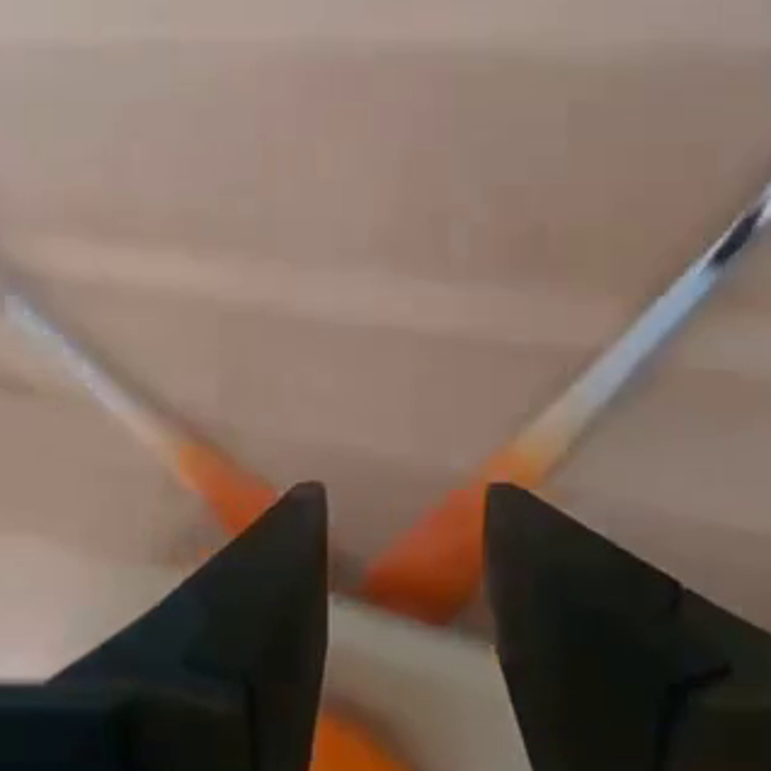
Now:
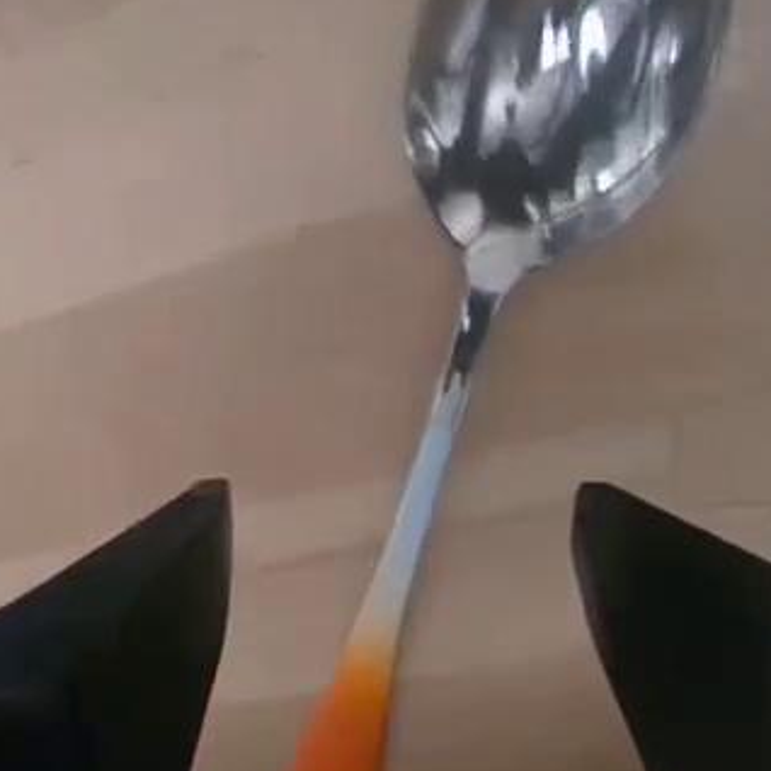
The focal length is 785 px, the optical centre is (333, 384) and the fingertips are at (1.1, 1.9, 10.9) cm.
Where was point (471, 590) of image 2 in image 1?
[654, 431]
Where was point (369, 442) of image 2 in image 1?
[624, 270]
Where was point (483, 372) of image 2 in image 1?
[748, 257]
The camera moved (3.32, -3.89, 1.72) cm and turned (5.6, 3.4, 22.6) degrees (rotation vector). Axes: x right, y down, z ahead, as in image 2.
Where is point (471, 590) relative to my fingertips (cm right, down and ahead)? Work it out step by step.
Match in image 1: (654, 431)
Lens distortion: small
With the camera's turn undone = (654, 431) rotated by (-5.6, -3.4, -22.6) degrees = (611, 389)
Parallax in y = 389 − 590 = -201 px
Pixels from centre = 389 − 384 = 5 px
Depth = (focal length × move down − pixels from centre × move ahead) ÷ parallax = (785 × (-3.89) − 5 × 1.72) ÷ (-201) = (-3053.65 − 8.6) ÷ (-201) = -3062.25 ÷ (-201) = 15.2 cm
Right of the camera = (x − centre x) × depth ÷ focal length = (471 − 333) × 15.2 ÷ 785 = 2.7 cm
Down from the camera = (y − centre y) × depth ÷ focal length = (590 − 384) × 15.2 ÷ 785 = 4.0 cm
Offset = (right, down, depth) − fingertips = (2.7, 4.0, 15.2) − (1.1, 1.9, 10.9) = (1.6, 2.1, 4.3) cm
Is that point where the fingertips would close? no
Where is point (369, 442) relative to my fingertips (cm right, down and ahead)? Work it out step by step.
Match in image 1: (624, 270)
Lens distortion: small
With the camera's turn undone = (624, 270) rotated by (-5.6, -3.4, -22.6) degrees = (520, 257)
Parallax in y = 257 − 442 = -185 px
Pixels from centre = 257 − 384 = -127 px
Depth = (focal length × move down − pixels from centre × move ahead) ÷ parallax = (785 × (-3.89) − (-127) × 1.72) ÷ (-185) = (-3053.65 − (-218.44)) ÷ (-185) = -2835.21 ÷ (-185) = 15.3 cm
Right of the camera = (x − centre x) × depth ÷ focal length = (369 − 333) × 15.3 ÷ 785 = 0.7 cm
Down from the camera = (y − centre y) × depth ÷ focal length = (442 − 384) × 15.3 ÷ 785 = 1.1 cm
Offset = (right, down, depth) − fingertips = (0.7, 1.1, 15.3) − (1.1, 1.9, 10.9) = (-0.4, -0.8, 4.4) cm
Is that point where the fingertips would close? no
